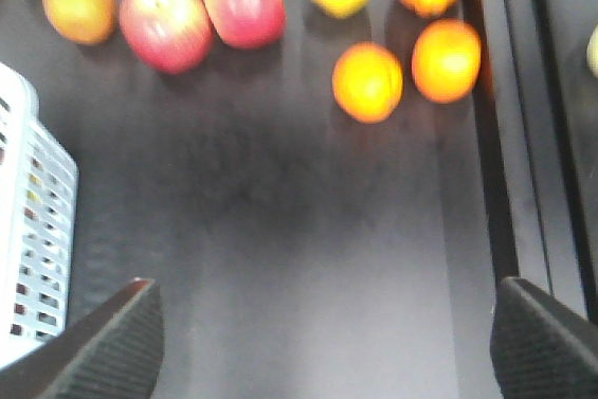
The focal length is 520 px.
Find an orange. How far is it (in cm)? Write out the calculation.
Location: (367, 71)
Endpoints: (332, 82), (401, 82)
Apparent size = 401 - 332 = 69 px
True size ≈ 7.2 cm
Depth = focal length * true size / apparent size = 520 * 7.2 / 69 = 54.3 cm
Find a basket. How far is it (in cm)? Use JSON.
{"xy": [34, 174], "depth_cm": 47.1}
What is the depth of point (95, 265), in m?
0.536
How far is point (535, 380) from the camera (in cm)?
10.2
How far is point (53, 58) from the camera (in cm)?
63.2
